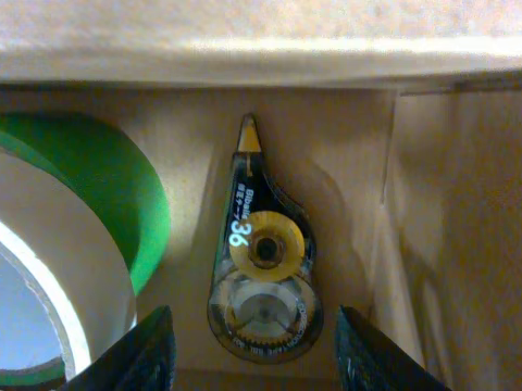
Operator: To line up with the green tape roll located at (72, 146), does the gripper go right or left?
a: right
b: left
Robot: b
Operator: Moving 10 centimetres along the pointing direction, do the gripper's fingertips undershoot the green tape roll located at (72, 146)?
a: Yes
b: No
Robot: b
Operator: Is the gripper to the left or right of the whitish tape roll located at (10, 201) in the image?
a: right
b: left
Robot: a
